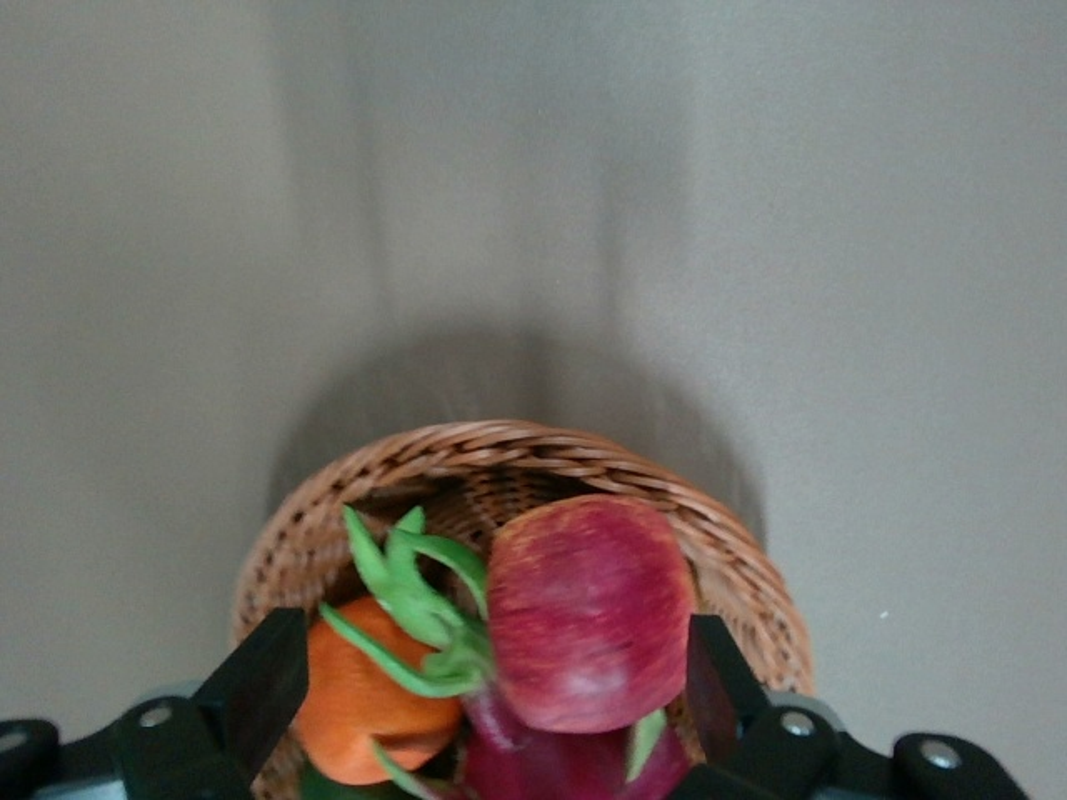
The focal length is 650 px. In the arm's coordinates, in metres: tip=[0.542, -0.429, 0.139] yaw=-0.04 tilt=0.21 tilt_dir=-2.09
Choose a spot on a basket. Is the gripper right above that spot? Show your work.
Basket: at (475, 492)
Where the gripper would land: (515, 582)
Error right in the picture: about -0.025 m
Error up in the picture: about 0.000 m
Picture right, in the arm's axes = (cos(yaw), sin(yaw)) = (cos(-0.04), sin(-0.04)) = (0.999, -0.040)
Picture up, in the arm's axes = (-sin(yaw), cos(yaw)) = (0.040, 0.999)
Move = error right * picture right + error up * picture up = -0.025 * (0.999, -0.040) + 0.000 * (0.040, 0.999) = (-0.025, 0.001) m
New position = tip + move = (0.542, -0.429) + (-0.025, 0.001) = (0.517, -0.428) m
Length of the move = sqrt((-0.025)^2 + 0.001^2) = 0.025 m
Lined up (within 0.02 m)? 0.025 >= 0.02, so no
